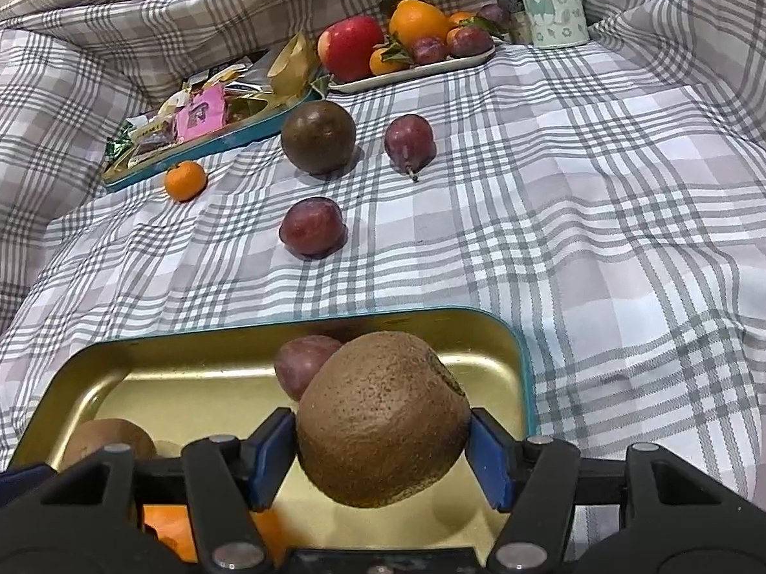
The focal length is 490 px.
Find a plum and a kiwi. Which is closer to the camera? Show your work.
Plum: at (297, 362), depth ≈ 24.1 cm
Kiwi: at (383, 417), depth ≈ 12.0 cm
Depths: 12.0 < 24.1
Answer: kiwi
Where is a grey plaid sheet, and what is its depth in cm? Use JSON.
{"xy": [667, 196], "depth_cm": 24.2}
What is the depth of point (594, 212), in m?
0.256
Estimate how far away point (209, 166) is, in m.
0.486
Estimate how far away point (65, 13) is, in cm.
49.7
